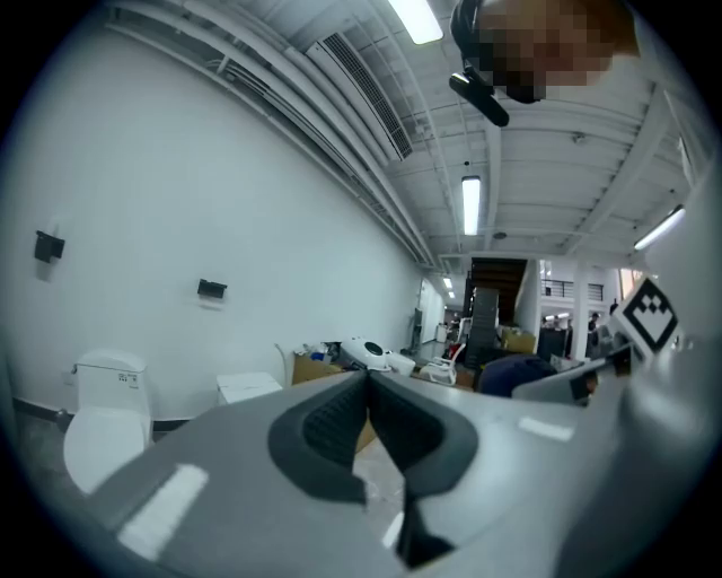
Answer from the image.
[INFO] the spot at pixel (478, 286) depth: 4.0 m
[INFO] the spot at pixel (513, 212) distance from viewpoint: 2.0 m
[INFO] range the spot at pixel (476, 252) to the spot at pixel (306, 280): 3.5 m
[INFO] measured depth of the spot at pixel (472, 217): 2.0 m
